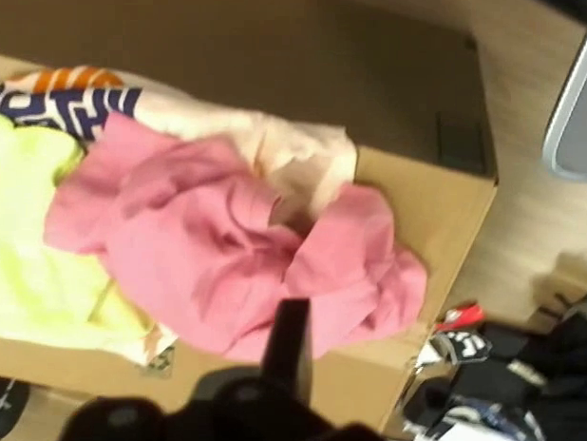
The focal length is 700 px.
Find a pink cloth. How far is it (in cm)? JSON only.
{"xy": [160, 207], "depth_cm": 42.8}
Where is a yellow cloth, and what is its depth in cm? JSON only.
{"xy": [55, 302], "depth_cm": 51.1}
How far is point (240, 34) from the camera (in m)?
0.577
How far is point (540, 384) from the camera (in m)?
0.992
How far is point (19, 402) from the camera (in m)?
1.083
